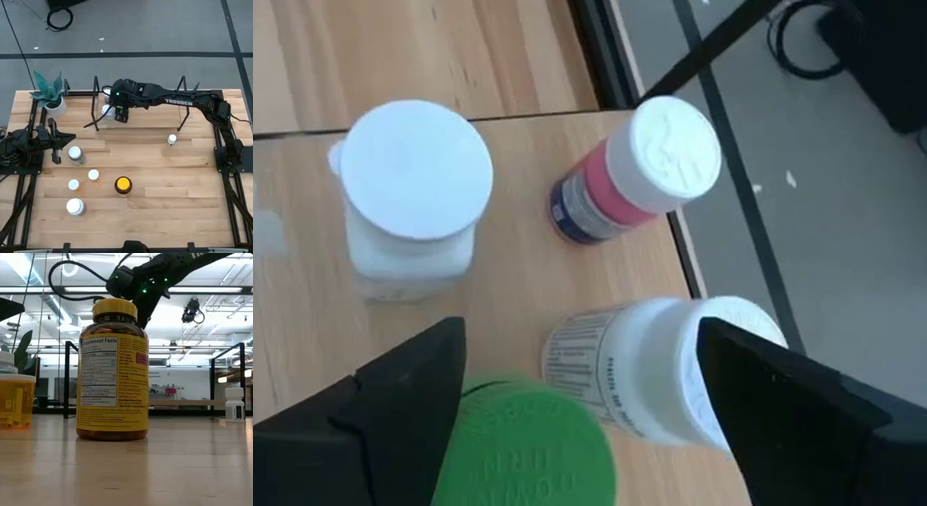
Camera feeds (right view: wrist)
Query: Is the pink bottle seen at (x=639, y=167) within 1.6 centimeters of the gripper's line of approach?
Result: no
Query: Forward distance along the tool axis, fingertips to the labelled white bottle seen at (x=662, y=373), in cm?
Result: 1.4 centimeters
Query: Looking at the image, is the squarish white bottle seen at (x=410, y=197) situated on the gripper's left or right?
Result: left
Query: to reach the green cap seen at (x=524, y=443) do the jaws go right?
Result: no
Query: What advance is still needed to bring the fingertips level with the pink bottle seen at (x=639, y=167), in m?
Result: 0.060 meters
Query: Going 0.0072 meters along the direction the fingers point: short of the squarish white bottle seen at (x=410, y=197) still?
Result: yes
